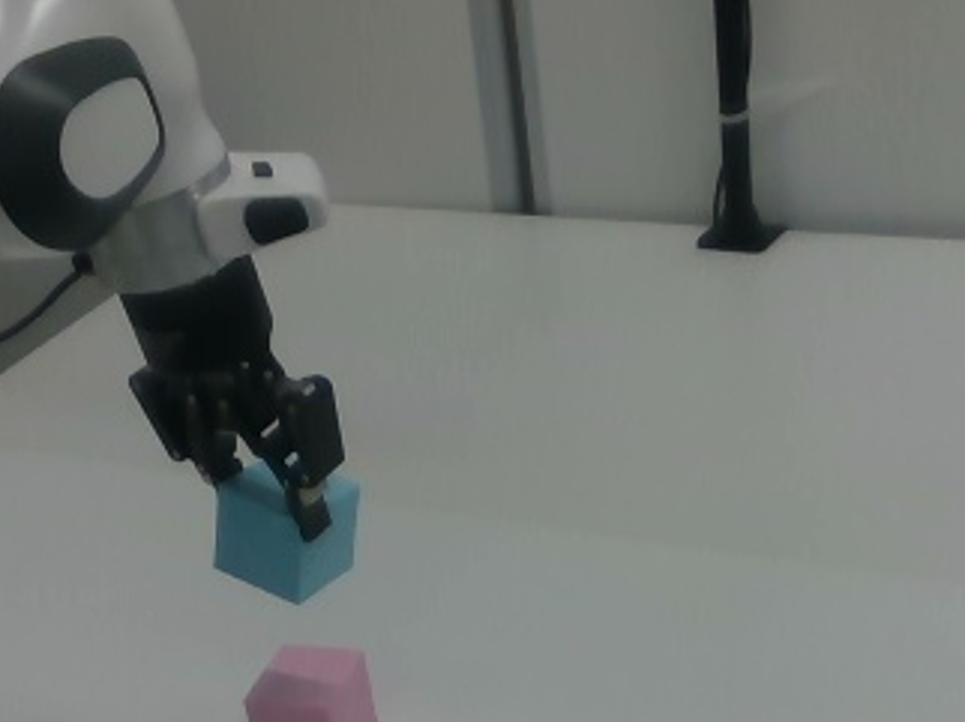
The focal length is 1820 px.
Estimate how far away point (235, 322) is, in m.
0.978
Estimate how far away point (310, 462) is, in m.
1.009
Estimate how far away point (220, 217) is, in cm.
93.8
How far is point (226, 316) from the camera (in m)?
0.973
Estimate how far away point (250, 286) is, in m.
0.983
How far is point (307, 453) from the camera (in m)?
1.005
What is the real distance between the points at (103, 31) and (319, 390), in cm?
22.1
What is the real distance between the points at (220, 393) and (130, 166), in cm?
17.6
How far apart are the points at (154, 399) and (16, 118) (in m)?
0.264
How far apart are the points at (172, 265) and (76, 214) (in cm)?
10.2
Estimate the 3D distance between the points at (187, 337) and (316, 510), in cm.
13.2
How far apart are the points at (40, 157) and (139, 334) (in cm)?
17.4
